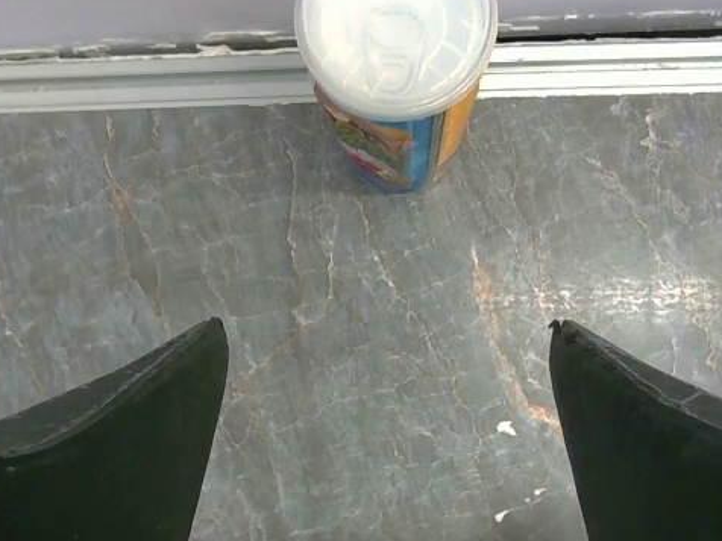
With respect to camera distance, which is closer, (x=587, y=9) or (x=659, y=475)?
(x=659, y=475)

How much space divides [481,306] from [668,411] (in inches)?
9.31

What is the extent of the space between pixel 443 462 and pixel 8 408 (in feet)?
0.806

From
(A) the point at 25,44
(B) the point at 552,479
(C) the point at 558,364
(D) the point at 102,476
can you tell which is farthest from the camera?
(A) the point at 25,44

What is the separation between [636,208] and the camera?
320 mm

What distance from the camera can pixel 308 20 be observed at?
0.637 feet

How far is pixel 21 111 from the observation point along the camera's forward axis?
1.168 ft

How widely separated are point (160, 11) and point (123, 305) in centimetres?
17.7

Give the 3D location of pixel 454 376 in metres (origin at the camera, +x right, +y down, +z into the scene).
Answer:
(0.051, 0.058, 0.322)

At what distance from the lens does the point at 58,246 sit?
345mm

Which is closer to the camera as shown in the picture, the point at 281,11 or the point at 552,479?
the point at 552,479

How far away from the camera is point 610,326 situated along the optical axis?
31.7cm

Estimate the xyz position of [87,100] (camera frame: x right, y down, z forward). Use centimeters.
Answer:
(-17.9, -11.1, 39.7)

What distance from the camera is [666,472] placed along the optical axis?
0.086 metres

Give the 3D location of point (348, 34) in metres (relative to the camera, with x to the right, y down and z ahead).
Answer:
(-0.004, -0.077, 0.193)

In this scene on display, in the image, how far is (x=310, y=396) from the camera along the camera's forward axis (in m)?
0.328

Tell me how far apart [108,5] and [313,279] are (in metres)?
0.200

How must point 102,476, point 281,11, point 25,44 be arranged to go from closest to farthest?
1. point 102,476
2. point 281,11
3. point 25,44

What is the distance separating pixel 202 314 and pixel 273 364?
4.9 cm

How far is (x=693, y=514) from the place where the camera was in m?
0.078

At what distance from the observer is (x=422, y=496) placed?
0.319m

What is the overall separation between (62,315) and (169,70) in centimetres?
17.1
